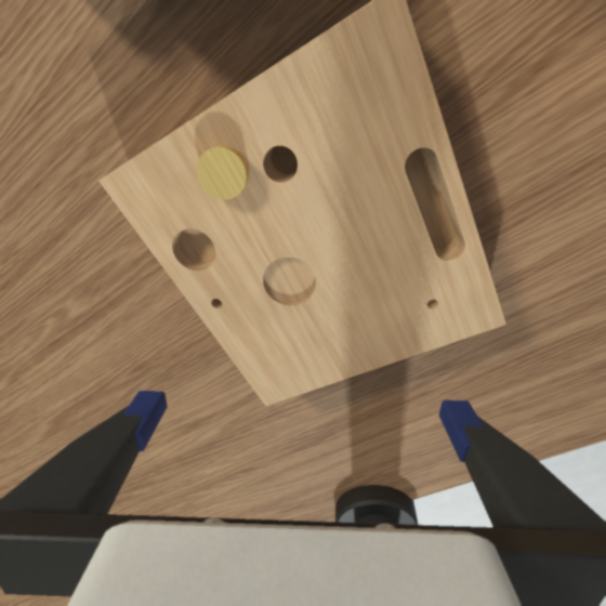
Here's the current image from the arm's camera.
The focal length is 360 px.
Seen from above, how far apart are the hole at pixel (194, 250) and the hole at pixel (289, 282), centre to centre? about 6.4 centimetres
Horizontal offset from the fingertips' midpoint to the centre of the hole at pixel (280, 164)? about 6.8 centimetres
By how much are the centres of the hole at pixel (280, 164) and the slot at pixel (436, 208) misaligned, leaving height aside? about 9.1 centimetres
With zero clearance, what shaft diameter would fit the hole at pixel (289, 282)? about 3.5 centimetres
